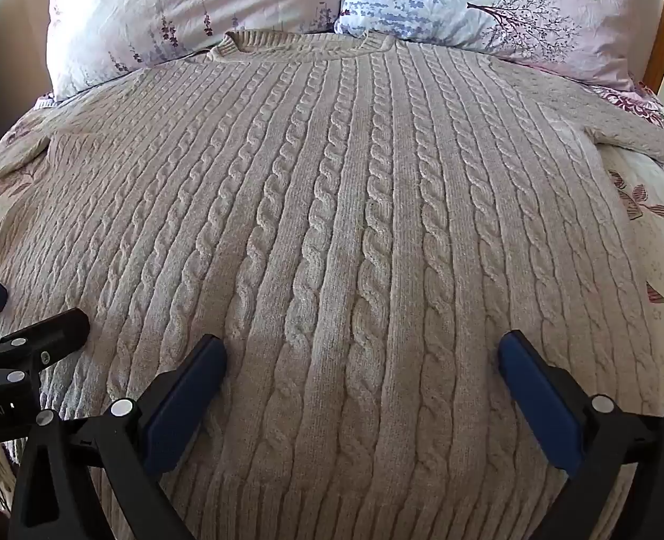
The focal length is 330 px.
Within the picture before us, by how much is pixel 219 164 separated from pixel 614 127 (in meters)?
0.343

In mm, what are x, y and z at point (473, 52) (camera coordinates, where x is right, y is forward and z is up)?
(151, 276, 237)

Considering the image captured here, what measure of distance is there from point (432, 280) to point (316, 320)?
0.047m

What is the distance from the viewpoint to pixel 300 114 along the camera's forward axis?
0.685ft

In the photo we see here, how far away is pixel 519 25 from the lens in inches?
9.54

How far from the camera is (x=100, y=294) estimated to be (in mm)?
131

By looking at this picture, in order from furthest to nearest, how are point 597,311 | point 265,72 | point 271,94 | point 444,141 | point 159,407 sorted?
1. point 265,72
2. point 271,94
3. point 444,141
4. point 597,311
5. point 159,407

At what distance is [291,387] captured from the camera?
0.342 feet

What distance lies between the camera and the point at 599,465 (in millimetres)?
40

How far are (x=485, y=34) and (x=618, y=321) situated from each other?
339 mm

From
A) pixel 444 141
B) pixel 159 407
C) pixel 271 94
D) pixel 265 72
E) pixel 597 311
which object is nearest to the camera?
pixel 159 407

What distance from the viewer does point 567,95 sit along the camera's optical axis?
0.780 feet

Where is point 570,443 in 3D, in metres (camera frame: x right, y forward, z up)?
(0.054, 0.053, -0.042)

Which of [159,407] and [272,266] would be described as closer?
[159,407]

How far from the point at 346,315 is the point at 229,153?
13.1 cm

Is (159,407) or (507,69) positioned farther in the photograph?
(507,69)

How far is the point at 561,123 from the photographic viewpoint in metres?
0.185

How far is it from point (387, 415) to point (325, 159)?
0.439 feet

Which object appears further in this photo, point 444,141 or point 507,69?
point 507,69

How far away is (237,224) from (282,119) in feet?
0.326

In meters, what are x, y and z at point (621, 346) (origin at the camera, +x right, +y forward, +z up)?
(0.119, 0.095, -0.036)

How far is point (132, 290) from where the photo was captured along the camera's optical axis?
0.130 m

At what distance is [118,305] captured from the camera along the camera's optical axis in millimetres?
126
